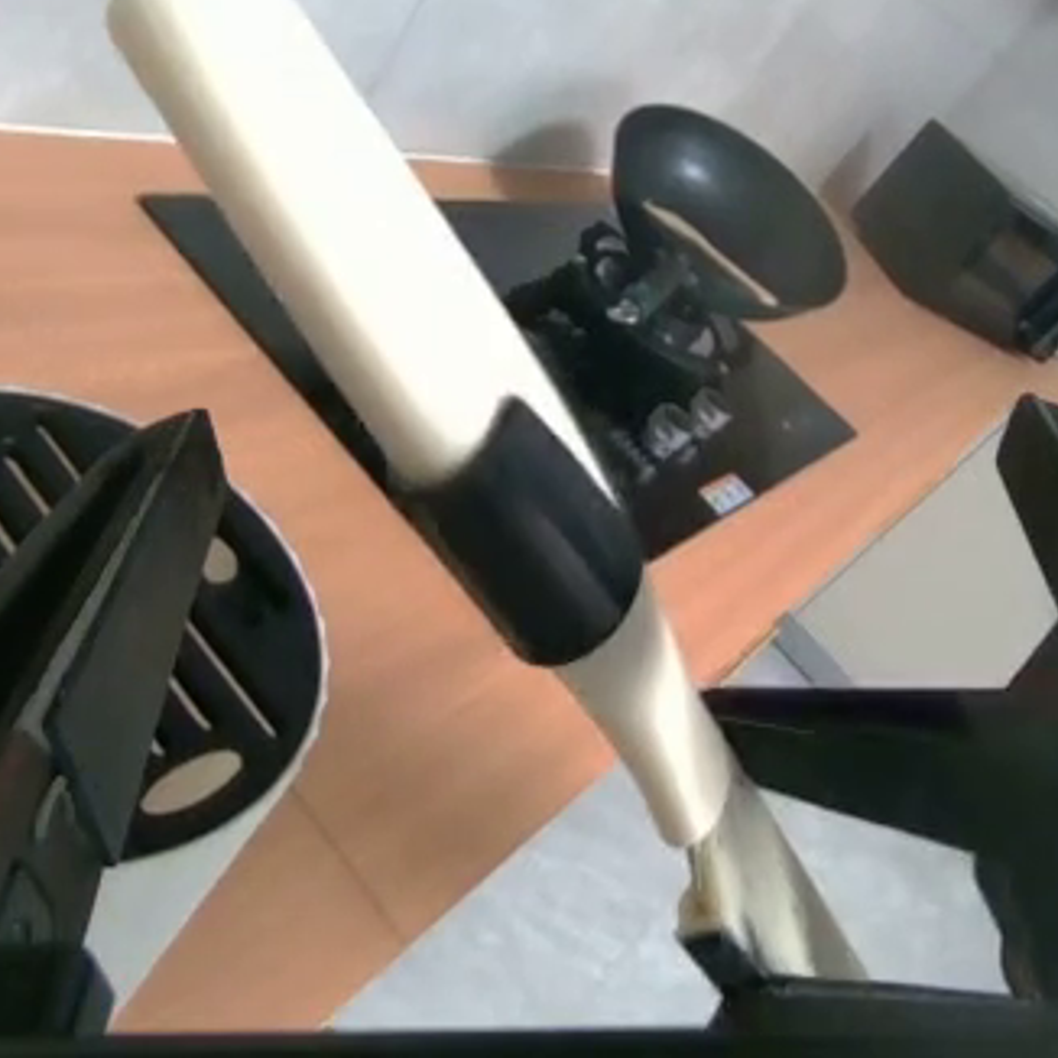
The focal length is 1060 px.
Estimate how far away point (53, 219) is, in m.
0.632
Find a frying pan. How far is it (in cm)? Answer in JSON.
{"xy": [712, 199], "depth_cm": 105.6}
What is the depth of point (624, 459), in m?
0.754
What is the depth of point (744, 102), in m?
1.258
